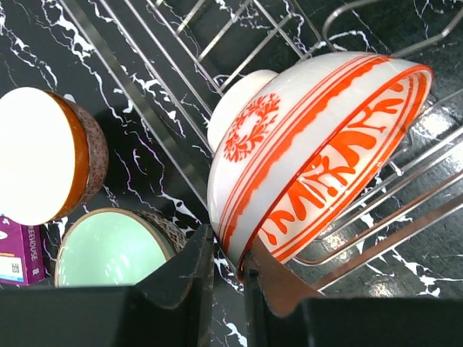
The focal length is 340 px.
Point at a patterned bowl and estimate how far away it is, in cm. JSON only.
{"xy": [305, 139], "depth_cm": 10.3}
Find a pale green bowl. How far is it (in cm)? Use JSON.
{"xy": [110, 248], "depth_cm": 29.1}
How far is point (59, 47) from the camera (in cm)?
35.4
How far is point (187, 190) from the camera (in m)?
0.313
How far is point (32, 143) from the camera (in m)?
0.281
